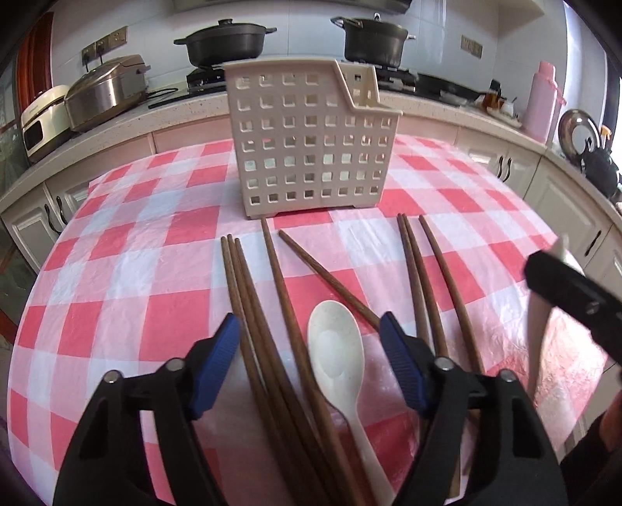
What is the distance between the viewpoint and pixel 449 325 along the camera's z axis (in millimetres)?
151

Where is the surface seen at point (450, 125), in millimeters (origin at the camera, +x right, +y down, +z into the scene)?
(358, -335, 470)

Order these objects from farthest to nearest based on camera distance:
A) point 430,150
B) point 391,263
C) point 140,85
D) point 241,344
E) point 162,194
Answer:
point 140,85
point 430,150
point 162,194
point 391,263
point 241,344

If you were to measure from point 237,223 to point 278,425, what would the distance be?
181 millimetres

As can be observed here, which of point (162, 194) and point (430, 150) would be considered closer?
point (162, 194)

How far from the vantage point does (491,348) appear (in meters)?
0.135

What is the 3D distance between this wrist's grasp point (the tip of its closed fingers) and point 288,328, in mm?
28

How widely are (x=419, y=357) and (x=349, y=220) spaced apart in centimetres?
17.2

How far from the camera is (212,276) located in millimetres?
181

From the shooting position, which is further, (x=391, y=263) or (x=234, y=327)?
(x=391, y=263)

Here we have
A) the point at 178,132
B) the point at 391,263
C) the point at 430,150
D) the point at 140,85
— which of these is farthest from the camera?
the point at 140,85

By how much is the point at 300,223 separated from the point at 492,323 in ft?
0.649

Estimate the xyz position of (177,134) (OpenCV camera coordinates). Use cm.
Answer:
(-25.9, -23.8, 37.5)

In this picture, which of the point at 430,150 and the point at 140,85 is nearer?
the point at 430,150

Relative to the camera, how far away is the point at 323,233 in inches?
8.60

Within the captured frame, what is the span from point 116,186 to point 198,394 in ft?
1.406

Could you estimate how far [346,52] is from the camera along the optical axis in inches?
21.64

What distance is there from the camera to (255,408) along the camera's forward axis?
0.115 meters

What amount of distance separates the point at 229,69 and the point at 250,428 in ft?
0.754

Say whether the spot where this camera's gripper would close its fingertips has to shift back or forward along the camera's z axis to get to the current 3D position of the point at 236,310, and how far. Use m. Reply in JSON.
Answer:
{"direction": "forward", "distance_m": 0.027}

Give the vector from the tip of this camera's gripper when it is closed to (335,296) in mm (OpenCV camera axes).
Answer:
(18, -6, 41)

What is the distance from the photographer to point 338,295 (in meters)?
0.172

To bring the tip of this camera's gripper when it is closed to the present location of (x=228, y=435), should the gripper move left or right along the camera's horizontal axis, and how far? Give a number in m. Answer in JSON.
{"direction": "left", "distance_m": 0.046}

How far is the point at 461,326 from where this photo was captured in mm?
151

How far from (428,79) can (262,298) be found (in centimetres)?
109.2

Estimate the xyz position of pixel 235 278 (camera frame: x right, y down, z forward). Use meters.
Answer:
(-0.057, 0.017, 0.178)

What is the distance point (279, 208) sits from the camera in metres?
0.227
